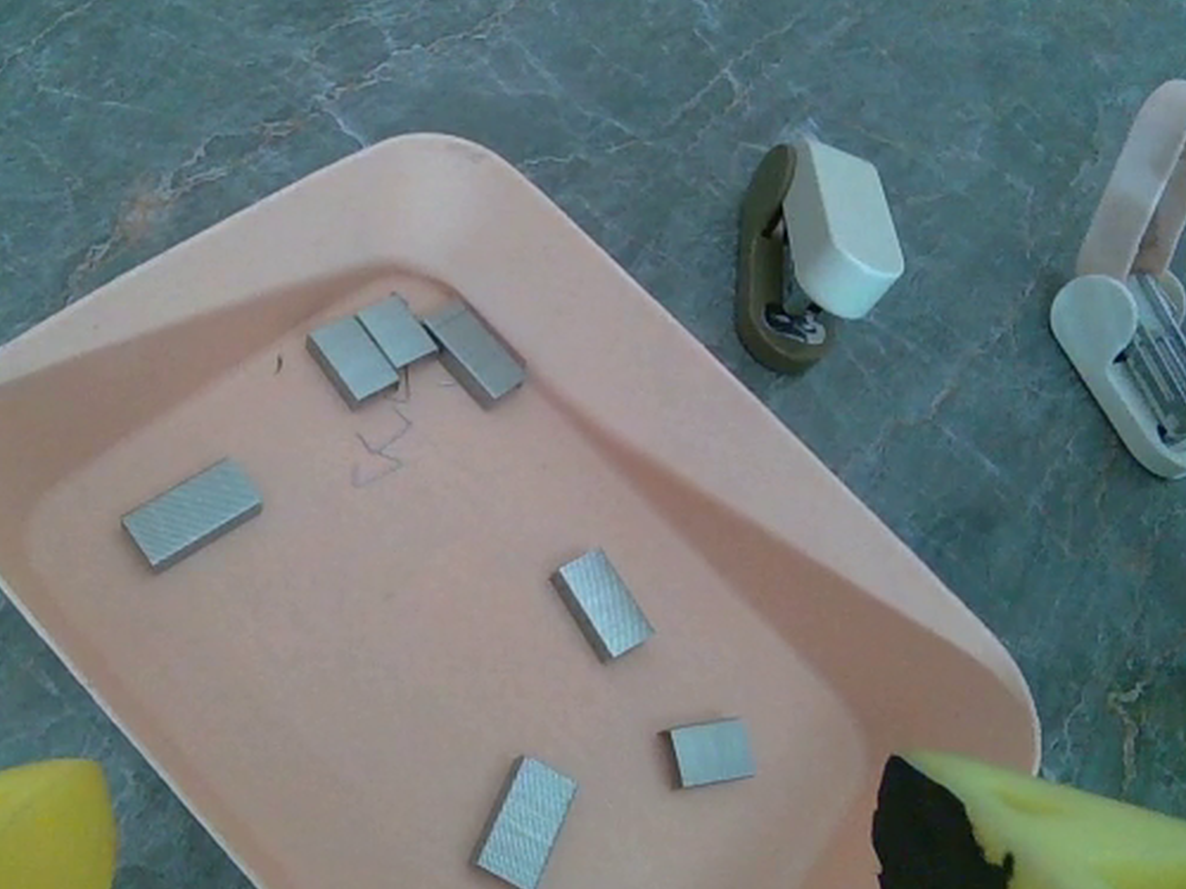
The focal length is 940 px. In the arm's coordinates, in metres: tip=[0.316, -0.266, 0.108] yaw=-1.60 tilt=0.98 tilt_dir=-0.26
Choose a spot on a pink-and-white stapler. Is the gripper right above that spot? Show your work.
Pink-and-white stapler: pixel (1137, 340)
Going straight down, the gripper lands at: (339, 873)
Gap right in the picture: about 0.229 m
Gap up in the picture: about 0.150 m
Picture right, in the arm's axes = (cos(yaw), sin(yaw)) = (cos(-1.60), sin(-1.60)) = (-0.029, -1.000)
Picture up, in the arm's axes = (-sin(yaw), cos(yaw)) = (1.000, -0.029)
Move = gap right * picture right + gap up * picture up = 0.229 * (-0.029, -1.000) + 0.150 * (1.000, -0.029) = (0.143, -0.233) m
Goal = tip + move = (0.316, -0.266) + (0.143, -0.233) = (0.459, -0.499) m
Length of the move = sqrt(0.143^2 + (-0.233)^2) = 0.273 m
Lined up (within 0.02 m)? 0.273 >= 0.02, so no
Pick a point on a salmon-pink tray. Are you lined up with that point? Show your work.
Salmon-pink tray: pixel (800, 577)
Going straight down, the gripper lands at: (339, 873)
Gap right in the picture: about 0.095 m
Gap up in the picture: about 0.060 m
Picture right, in the arm's axes = (cos(yaw), sin(yaw)) = (cos(-1.60), sin(-1.60)) = (-0.029, -1.000)
Picture up, in the arm's axes = (-sin(yaw), cos(yaw)) = (1.000, -0.029)
Move = gap right * picture right + gap up * picture up = 0.095 * (-0.029, -1.000) + 0.060 * (1.000, -0.029) = (0.057, -0.097) m
Goal = tip + move = (0.316, -0.266) + (0.057, -0.097) = (0.373, -0.363) m
Length of the move = sqrt(0.057^2 + (-0.097)^2) = 0.113 m
Lined up (within 0.02 m)? 0.113 >= 0.02, so no
